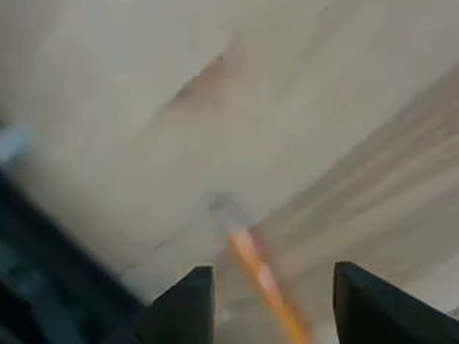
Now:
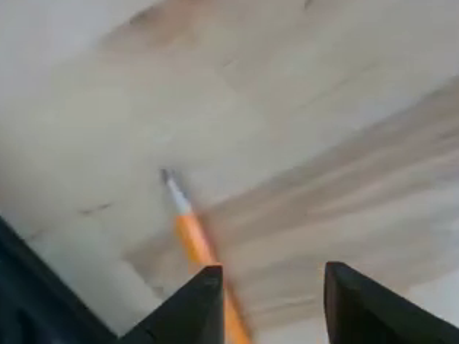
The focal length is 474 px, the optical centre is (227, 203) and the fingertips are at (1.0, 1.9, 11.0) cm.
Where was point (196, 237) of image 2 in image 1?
[247, 253]
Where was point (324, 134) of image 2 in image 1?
[334, 149]
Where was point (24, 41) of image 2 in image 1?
[104, 123]
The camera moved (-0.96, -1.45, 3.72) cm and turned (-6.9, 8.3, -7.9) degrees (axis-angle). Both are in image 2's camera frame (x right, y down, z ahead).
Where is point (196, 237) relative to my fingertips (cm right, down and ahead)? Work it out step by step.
Same point in image 1: (247, 253)
Lens distortion: small
Without the rotation = (247, 253) rotated by (6.9, -8.3, 7.9) degrees = (175, 193)
Shift in y = 193 − 237 = -44 px
Pixels from centre = 193 − 203 = -10 px
Depth = (focal length × move down − pixels from centre × move ahead) ÷ shift = (474 × (-1.45) − (-10) × 3.72) ÷ (-44) = (-687.3 − (-37.2)) ÷ (-44) = -650.1 ÷ (-44) = 14.8 cm
Right of the camera = (x − centre x) × depth ÷ focal length = (196 − 227) × 14.8 ÷ 474 = -1.0 cm
Down from the camera = (y − centre y) × depth ÷ focal length = (237 − 203) × 14.8 ÷ 474 = 1.1 cm
Offset = (right, down, depth) − fingertips = (-1.0, 1.1, 14.8) − (1.0, 1.9, 11.0) = (-2.0, -0.8, 3.8) cm
Between the fingers? no
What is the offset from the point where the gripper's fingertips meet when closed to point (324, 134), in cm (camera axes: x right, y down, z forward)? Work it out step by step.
Same point in image 1: (334, 149)
Lens distortion: small
Without the rotation = (334, 149) rotated by (6.9, -8.3, 7.9) degrees = (275, 103)
Shift in x = 275 − 324 = -49 px
Pixels from centre = 275 − 227 = 48 px
Depth = (focal length × move right − pixels from centre × move ahead) ÷ shift = (474 × (-0.96) − 48 × 3.72) ÷ (-49) = (-455.04 − 178.56) ÷ (-49) = -633.6 ÷ (-49) = 12.9 cm
Right of the camera = (x − centre x) × depth ÷ focal length = (324 − 227) × 12.9 ÷ 474 = 2.6 cm
Down from the camera = (y − centre y) × depth ÷ focal length = (134 − 203) × 12.9 ÷ 474 = -1.9 cm
Offset = (right, down, depth) − fingertips = (2.6, -1.9, 12.9) − (1.0, 1.9, 11.0) = (1.6, -3.8, 1.9) cm
Between the fingers? no
